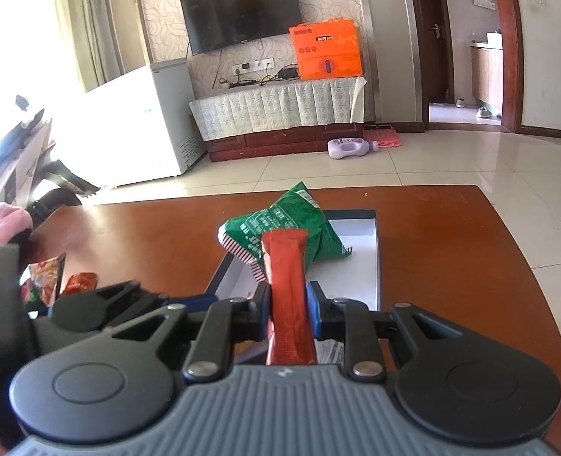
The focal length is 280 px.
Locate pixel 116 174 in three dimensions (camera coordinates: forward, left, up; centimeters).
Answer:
(205.1, 138.6, 43.6)

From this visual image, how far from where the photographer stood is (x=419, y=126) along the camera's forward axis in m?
1.908

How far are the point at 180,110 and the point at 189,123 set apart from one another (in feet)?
0.524

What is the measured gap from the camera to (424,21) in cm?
220.8

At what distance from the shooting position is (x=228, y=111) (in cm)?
182.9

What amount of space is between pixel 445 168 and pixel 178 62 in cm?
202.8

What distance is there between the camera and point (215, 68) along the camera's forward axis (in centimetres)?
201.3

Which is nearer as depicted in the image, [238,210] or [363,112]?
[238,210]

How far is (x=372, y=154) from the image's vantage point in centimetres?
171.0

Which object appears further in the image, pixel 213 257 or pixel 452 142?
pixel 452 142

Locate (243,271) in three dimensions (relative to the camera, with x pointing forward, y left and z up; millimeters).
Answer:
(339, 45, -54)

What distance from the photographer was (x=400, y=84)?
1763mm

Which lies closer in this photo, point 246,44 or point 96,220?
point 96,220

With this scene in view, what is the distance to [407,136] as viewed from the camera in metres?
1.902

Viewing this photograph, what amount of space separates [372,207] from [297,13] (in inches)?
75.56

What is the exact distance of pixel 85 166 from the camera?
203.8 cm

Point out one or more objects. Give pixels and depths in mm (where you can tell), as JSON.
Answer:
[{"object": "red stick packet", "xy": [288, 289], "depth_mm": 122}, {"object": "green bag", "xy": [293, 228]}, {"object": "orange wrapper", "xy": [79, 284], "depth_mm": 353}, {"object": "tray", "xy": [361, 259], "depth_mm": 325}]

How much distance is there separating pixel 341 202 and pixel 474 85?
334.3 cm
